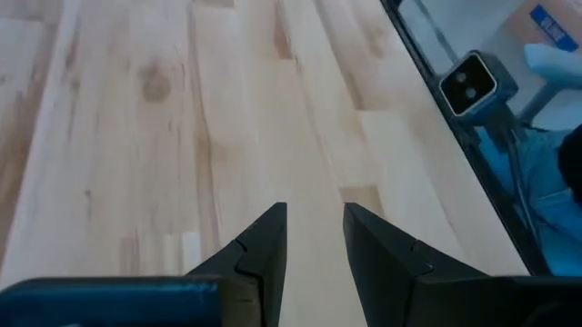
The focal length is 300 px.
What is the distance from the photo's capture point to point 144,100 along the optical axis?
0.651 feet

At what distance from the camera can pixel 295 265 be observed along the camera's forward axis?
0.561ft

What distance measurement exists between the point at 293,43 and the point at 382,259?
0.243 meters

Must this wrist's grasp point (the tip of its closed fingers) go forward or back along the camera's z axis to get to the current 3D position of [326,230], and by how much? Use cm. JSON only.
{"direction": "forward", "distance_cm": 7.8}

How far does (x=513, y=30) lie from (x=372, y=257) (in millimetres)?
3052

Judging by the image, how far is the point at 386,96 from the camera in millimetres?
270

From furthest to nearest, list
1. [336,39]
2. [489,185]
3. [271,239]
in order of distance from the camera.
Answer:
1. [336,39]
2. [489,185]
3. [271,239]

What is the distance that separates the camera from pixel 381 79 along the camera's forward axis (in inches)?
11.04

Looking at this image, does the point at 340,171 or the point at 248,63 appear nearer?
the point at 340,171

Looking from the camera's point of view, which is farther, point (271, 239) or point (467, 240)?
point (467, 240)

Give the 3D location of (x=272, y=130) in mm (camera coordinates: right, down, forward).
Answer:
(-15, -26, 215)

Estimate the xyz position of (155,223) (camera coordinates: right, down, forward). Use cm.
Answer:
(-7.6, 3.2, 16.2)

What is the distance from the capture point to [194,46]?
23.5 cm

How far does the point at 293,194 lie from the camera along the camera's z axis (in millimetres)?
194

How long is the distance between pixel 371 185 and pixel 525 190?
5.60 inches

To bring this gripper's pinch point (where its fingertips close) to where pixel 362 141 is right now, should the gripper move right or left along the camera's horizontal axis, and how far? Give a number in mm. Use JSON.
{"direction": "right", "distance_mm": 45}

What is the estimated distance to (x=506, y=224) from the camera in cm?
23.1

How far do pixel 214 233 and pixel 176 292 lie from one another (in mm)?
139

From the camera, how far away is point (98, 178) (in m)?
0.165

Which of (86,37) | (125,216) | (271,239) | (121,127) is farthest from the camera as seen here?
(86,37)

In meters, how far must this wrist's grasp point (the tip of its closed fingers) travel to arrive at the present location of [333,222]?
0.086

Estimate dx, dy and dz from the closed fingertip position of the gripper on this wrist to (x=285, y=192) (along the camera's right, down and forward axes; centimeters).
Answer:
(-1.5, -0.2, 8.4)

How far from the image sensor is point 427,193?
0.225m

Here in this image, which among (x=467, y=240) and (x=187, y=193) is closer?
(x=187, y=193)

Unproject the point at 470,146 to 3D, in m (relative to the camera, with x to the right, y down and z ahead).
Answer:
(0.160, -0.018, 0.263)

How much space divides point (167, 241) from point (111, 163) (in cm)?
5.8
